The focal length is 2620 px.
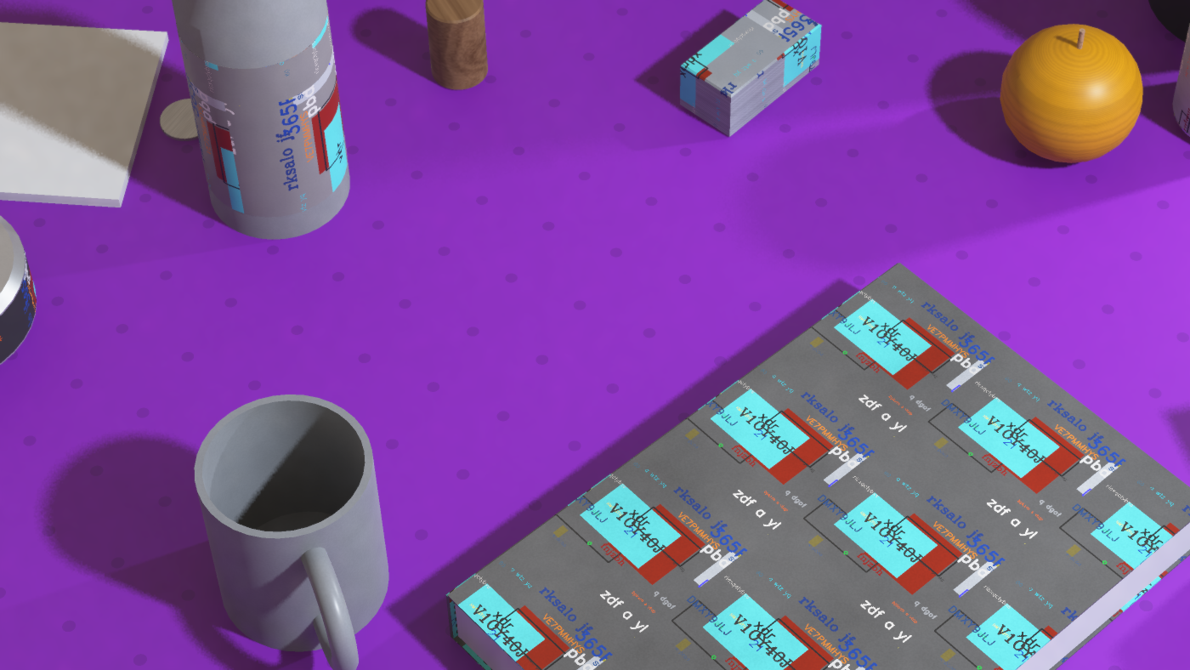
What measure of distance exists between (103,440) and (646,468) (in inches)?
9.12

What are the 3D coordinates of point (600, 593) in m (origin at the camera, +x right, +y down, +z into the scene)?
(0.002, 0.099, 1.005)

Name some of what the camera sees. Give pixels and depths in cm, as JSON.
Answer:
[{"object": "mug", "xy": [291, 489], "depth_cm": 105.1}, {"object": "cylinder", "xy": [457, 42], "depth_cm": 119.4}]

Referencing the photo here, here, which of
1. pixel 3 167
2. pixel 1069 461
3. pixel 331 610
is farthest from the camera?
pixel 3 167

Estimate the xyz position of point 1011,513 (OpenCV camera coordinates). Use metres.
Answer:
(0.163, 0.070, 1.025)

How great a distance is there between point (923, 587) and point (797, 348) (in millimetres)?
126

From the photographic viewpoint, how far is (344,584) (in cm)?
100.3

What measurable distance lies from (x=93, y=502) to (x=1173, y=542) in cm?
43.5

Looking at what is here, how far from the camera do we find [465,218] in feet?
3.83

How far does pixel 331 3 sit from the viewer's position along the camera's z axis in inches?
49.48

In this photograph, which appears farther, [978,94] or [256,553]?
[978,94]

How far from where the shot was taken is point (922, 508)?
1.03 meters

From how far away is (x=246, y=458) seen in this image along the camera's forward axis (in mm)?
1024

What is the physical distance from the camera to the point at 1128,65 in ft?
3.78

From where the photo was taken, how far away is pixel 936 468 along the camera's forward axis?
1.04m

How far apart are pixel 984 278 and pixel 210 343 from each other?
0.34m

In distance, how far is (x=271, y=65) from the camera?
3.545 ft

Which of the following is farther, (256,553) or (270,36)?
(270,36)
